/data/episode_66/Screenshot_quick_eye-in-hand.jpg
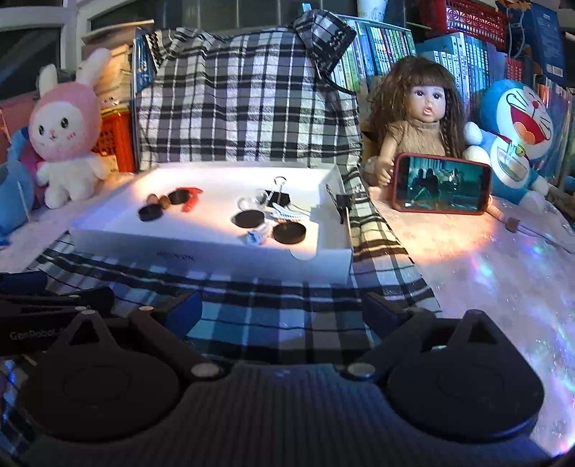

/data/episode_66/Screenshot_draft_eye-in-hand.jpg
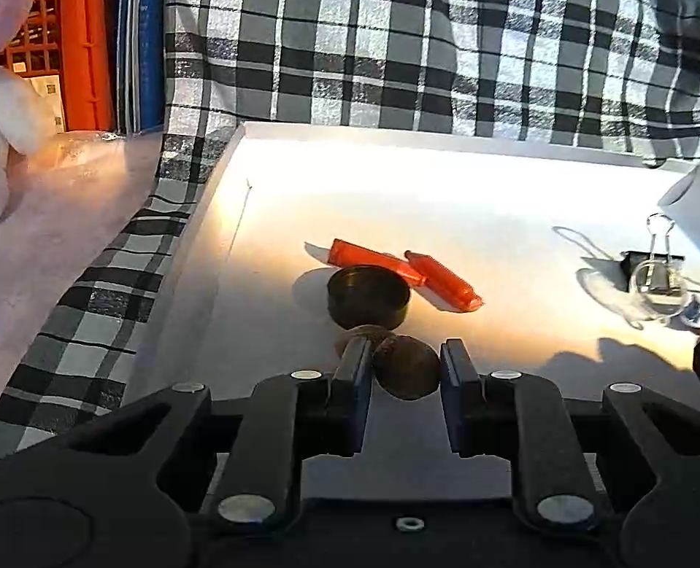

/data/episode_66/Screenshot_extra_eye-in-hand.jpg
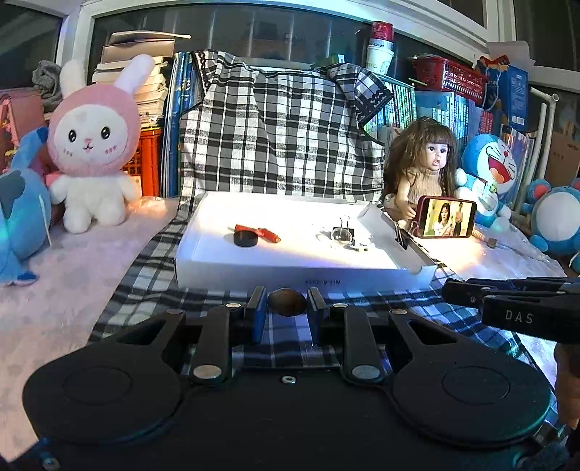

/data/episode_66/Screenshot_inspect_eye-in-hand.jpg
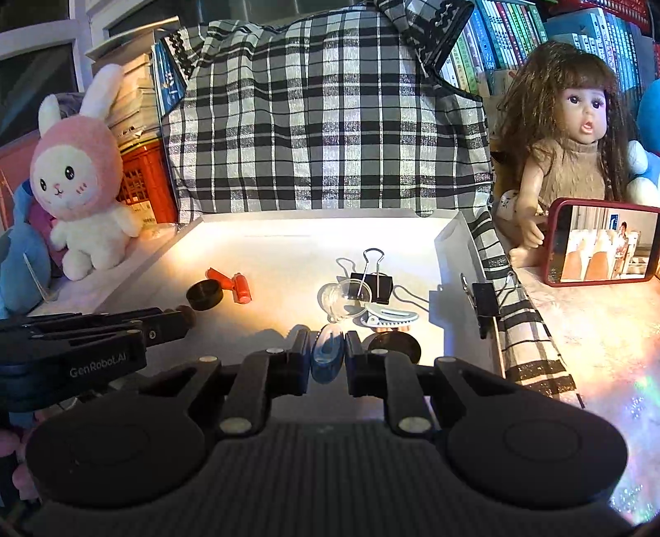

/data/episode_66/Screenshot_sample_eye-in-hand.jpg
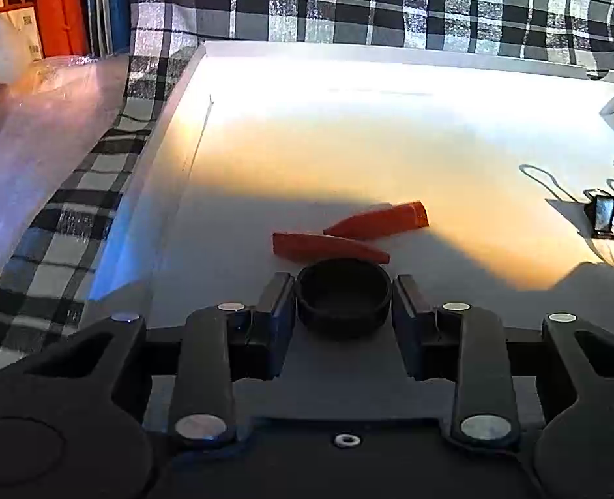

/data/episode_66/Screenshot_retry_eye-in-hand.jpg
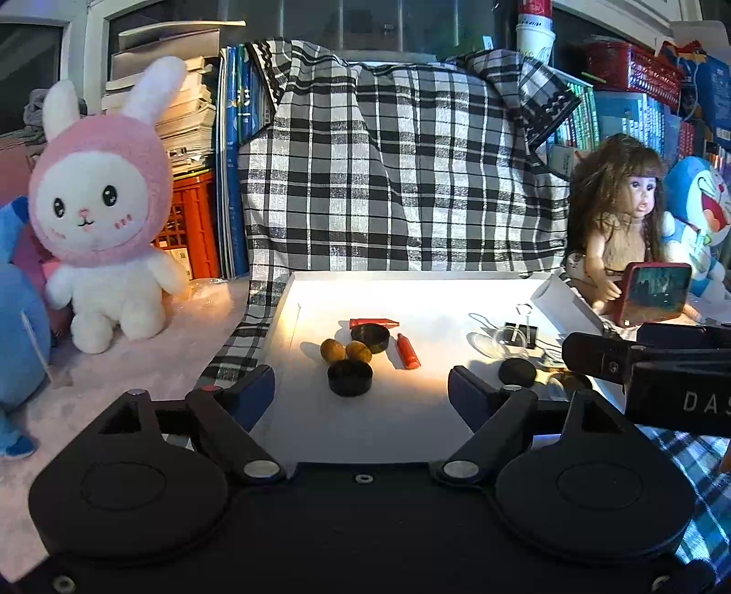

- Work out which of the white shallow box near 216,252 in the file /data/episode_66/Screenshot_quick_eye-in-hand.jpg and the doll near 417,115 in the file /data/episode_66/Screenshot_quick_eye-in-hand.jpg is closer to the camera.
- the white shallow box
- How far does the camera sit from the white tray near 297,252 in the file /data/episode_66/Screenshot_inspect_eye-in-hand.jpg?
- ~12.1 inches
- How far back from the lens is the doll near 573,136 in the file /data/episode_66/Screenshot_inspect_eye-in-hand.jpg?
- ~8.3 inches
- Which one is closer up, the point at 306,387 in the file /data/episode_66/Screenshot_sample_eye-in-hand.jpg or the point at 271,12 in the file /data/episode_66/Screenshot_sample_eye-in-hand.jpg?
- the point at 306,387 in the file /data/episode_66/Screenshot_sample_eye-in-hand.jpg
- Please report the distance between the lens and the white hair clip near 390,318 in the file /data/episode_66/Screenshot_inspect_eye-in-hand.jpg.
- ~8.2 inches
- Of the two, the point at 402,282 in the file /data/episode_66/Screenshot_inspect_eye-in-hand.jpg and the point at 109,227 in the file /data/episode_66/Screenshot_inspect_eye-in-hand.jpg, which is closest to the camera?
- the point at 402,282 in the file /data/episode_66/Screenshot_inspect_eye-in-hand.jpg
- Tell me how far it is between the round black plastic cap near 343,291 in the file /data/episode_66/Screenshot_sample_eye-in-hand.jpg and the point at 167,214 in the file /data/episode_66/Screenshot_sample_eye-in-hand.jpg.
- ~3.2 inches
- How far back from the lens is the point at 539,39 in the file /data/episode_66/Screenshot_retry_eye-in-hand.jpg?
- ~16.7 inches
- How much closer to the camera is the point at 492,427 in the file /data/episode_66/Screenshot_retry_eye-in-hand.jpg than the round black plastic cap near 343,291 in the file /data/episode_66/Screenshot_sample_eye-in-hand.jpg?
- 3.9 inches
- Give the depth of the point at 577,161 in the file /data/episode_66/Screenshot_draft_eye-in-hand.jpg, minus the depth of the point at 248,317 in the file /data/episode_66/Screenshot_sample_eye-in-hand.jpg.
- 7.9 inches
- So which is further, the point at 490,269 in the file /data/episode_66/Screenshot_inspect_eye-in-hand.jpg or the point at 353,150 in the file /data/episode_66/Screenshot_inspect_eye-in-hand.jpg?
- the point at 353,150 in the file /data/episode_66/Screenshot_inspect_eye-in-hand.jpg
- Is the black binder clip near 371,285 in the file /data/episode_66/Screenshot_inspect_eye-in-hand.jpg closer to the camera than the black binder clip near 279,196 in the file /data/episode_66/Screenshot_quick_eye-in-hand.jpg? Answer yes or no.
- yes
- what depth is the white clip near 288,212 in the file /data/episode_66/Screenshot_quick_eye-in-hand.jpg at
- ~12.2 inches
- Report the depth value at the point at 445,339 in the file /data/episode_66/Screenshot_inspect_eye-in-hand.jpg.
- ~7.5 inches
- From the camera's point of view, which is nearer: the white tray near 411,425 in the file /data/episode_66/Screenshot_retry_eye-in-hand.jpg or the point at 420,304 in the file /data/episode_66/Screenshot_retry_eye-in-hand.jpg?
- the white tray near 411,425 in the file /data/episode_66/Screenshot_retry_eye-in-hand.jpg
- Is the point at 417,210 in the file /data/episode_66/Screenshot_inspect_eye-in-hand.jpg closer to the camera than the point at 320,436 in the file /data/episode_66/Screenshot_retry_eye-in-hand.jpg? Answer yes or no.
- no
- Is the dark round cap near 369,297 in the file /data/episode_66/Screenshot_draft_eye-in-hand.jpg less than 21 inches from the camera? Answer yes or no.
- yes
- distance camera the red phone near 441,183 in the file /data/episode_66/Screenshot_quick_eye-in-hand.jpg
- ~12.6 inches
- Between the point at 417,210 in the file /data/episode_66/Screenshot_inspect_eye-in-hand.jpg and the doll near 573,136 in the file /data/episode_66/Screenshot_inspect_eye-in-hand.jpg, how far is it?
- ~7.6 inches
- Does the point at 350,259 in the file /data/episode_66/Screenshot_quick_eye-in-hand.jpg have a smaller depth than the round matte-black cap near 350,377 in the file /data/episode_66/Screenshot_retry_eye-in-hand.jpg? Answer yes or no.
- yes
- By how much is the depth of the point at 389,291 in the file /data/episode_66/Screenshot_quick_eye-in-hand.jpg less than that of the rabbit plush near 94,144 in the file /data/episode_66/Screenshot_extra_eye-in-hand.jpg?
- 4.1 inches
